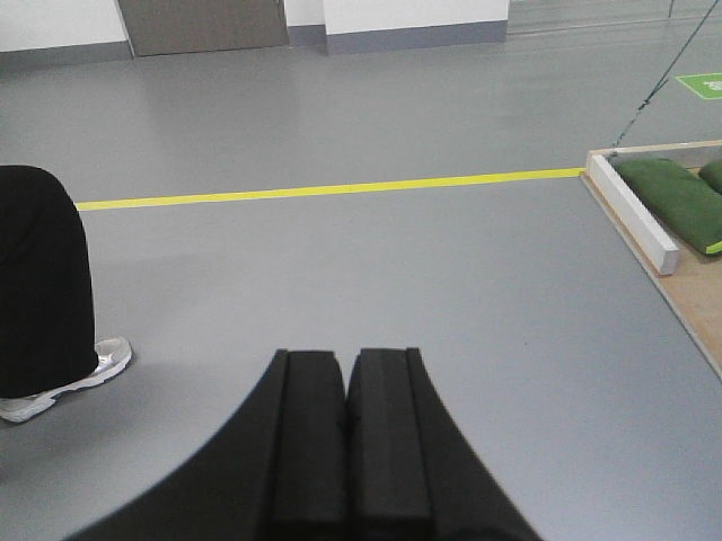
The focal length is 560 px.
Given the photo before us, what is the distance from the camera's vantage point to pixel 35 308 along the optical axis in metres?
1.084

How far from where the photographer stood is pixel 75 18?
3208mm

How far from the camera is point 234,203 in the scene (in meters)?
1.883

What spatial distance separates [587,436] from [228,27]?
9.568 ft

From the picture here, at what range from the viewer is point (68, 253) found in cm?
110.1

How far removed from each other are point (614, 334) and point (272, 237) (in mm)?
961

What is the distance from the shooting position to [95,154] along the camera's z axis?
2.293m

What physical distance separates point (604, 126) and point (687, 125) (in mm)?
295

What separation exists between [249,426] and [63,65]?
12.401ft

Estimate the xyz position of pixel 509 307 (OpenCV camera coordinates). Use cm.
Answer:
(39.3, 14.9, 136.9)

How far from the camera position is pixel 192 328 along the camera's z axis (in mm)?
1409

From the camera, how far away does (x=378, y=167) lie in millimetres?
2002

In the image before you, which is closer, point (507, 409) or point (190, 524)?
point (190, 524)

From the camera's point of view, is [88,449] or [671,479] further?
[88,449]

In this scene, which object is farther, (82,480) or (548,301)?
(548,301)

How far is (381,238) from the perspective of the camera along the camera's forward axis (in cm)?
164.2

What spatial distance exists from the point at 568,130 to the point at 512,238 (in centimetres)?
75.2

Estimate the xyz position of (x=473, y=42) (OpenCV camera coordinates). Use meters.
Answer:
(0.665, -1.089, 2.990)

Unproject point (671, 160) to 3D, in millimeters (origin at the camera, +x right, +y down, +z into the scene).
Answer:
(998, -265, 1739)

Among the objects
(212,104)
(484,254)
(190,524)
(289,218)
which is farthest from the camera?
(212,104)

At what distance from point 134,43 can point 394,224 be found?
7.816 ft

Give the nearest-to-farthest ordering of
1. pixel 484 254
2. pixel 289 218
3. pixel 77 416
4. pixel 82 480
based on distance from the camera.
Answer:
pixel 82 480 < pixel 77 416 < pixel 484 254 < pixel 289 218

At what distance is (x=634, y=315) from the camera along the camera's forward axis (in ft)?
4.301
